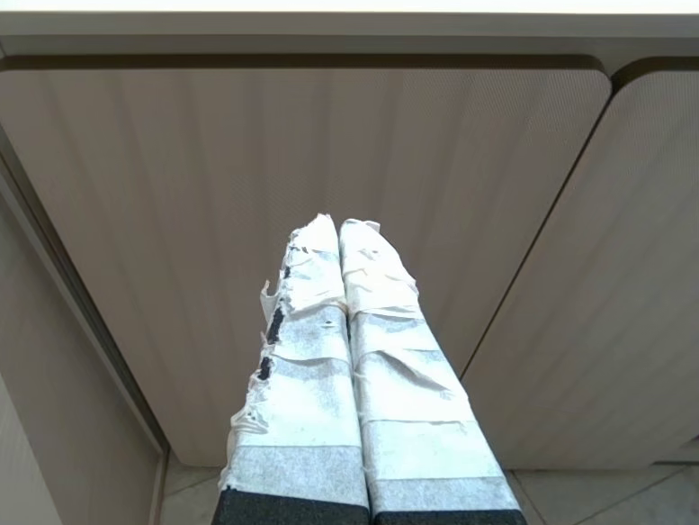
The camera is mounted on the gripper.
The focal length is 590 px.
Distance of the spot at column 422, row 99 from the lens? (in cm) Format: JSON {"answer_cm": 39.5}
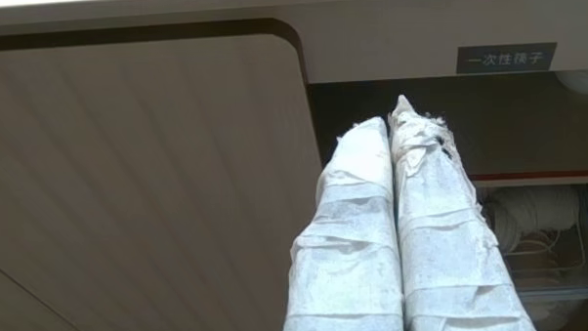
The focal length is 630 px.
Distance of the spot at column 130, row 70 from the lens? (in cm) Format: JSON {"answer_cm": 44.4}
